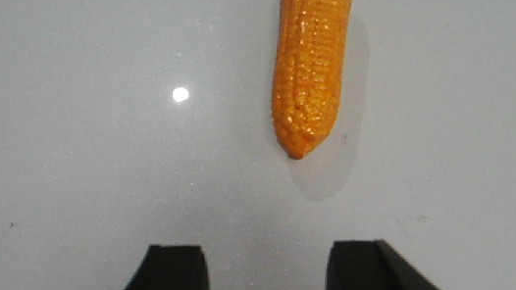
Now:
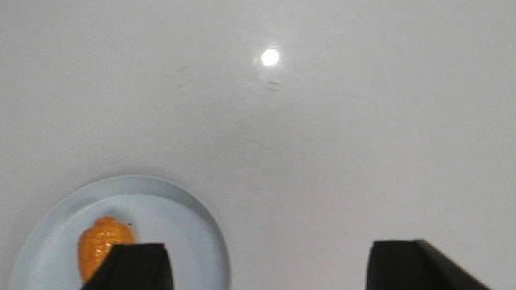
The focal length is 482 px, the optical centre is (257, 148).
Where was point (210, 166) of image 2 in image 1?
out of view
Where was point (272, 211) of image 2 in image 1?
[59, 4]
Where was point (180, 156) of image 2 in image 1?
out of view
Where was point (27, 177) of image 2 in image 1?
out of view
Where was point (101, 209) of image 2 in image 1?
out of view
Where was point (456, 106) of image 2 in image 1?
out of view
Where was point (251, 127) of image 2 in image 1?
out of view
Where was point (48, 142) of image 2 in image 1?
out of view
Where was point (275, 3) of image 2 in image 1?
out of view
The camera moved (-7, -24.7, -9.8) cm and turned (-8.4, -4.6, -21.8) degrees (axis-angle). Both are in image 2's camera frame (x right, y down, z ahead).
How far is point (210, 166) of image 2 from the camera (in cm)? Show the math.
In image 1: out of view, so can't triangulate
Depth ≈ 44.3 cm
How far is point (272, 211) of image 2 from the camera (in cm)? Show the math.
In image 1: (59, 4)
Lens distortion: small
With the camera's turn undone = (59, 4) rotated by (8.4, 4.6, 21.8) degrees = (174, -131)
Disparity in y = -131 - 211 = -342 px
Pixels from centre = -131 - 148 = -279 px
Depth = (focal length · move down - pixels from centre · move ahead) / disparity = (482 · (-24.7) - (-279) · (-9.8)) / (-342) = (-11905.4 - 2734.2) / (-342) = -14639.6 / (-342) = 42.8 cm
